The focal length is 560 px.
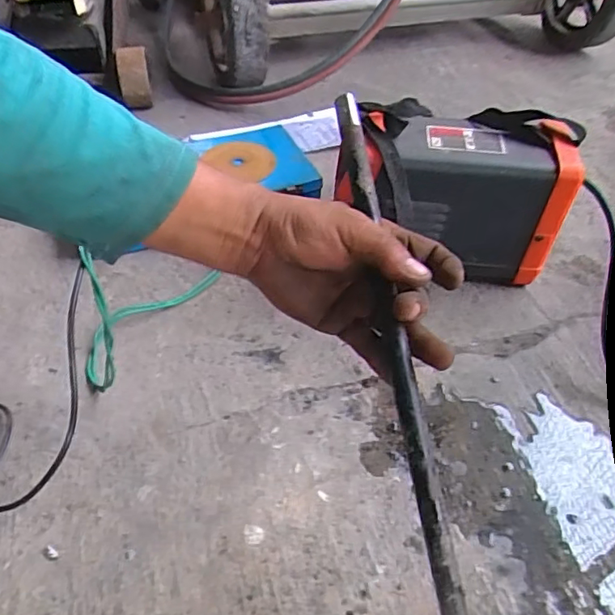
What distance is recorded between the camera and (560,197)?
0.59 m

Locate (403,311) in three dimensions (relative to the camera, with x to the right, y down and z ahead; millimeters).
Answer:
(56, 3, 324)

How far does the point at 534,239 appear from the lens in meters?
0.62

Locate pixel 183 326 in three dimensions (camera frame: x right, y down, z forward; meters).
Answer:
(-0.136, 0.021, 0.607)

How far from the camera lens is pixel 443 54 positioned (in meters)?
1.17

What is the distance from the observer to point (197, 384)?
55.7 cm

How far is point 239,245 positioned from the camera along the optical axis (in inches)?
14.29

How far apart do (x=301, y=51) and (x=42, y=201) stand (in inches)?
35.73

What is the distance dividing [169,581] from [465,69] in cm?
105.9

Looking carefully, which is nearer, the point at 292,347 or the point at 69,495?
the point at 69,495

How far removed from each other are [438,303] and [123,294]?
1.204ft

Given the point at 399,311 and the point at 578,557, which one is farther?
the point at 578,557

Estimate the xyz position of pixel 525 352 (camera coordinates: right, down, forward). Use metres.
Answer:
(0.239, 0.049, 0.608)

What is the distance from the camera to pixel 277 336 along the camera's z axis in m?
0.61

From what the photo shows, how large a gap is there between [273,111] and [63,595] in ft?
2.50

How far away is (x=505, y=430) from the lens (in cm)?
53.7

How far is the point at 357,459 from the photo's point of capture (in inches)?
20.17

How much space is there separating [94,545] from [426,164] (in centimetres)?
47.1

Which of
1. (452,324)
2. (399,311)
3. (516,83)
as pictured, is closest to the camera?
(399,311)

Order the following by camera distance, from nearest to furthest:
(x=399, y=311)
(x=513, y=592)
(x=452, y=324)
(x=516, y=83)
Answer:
(x=399, y=311) < (x=513, y=592) < (x=452, y=324) < (x=516, y=83)

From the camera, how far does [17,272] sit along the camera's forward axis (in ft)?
2.10

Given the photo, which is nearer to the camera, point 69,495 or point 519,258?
point 69,495

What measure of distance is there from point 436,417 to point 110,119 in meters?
0.39
